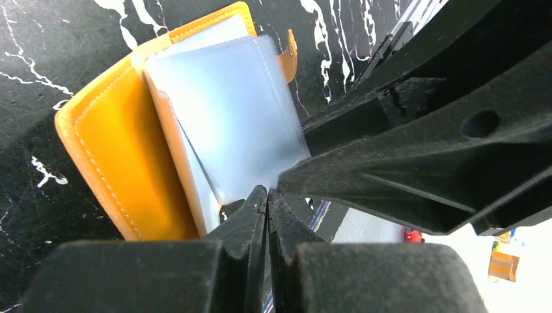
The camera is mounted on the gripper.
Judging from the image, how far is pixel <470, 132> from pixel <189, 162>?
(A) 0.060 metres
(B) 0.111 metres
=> B
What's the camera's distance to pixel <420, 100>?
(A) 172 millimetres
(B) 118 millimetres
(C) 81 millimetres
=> B
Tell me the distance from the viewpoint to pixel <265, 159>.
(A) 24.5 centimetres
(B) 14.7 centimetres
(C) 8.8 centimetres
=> B
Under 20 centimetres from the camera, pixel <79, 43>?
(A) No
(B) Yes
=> B
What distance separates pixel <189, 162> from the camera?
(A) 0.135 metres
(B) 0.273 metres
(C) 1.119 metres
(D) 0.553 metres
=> A
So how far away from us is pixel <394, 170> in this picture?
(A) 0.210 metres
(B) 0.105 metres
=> B
